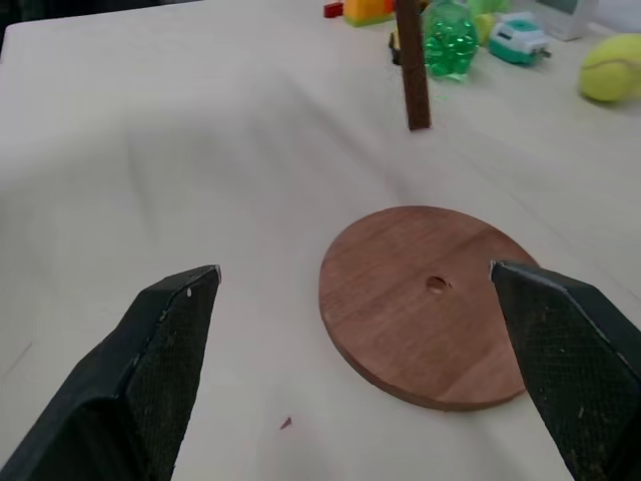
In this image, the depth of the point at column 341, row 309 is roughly 22.7 centimetres.
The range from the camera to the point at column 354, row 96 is 42.5 centimetres.
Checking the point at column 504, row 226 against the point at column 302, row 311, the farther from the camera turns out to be the point at column 504, row 226.
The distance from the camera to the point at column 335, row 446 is 18.6 centimetres.
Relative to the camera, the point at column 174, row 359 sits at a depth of 7.3 centimetres.
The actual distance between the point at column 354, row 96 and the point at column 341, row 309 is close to 27.9 centimetres.
